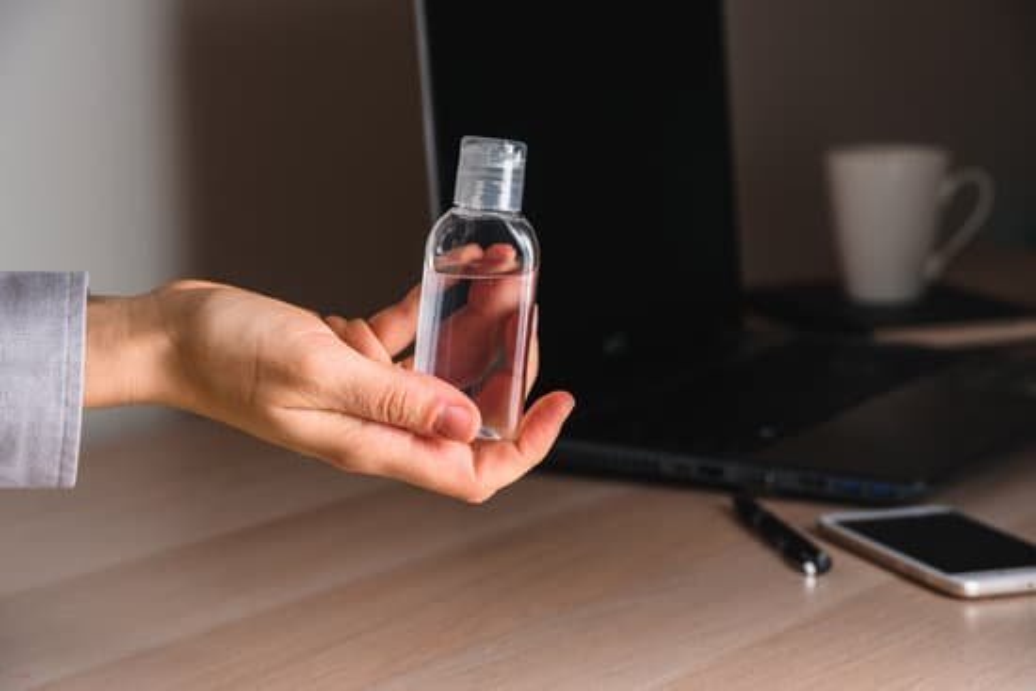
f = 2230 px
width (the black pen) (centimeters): 1.3
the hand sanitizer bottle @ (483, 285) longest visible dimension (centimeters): 12.0
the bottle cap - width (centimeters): 2.6
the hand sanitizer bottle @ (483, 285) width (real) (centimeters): 4.4
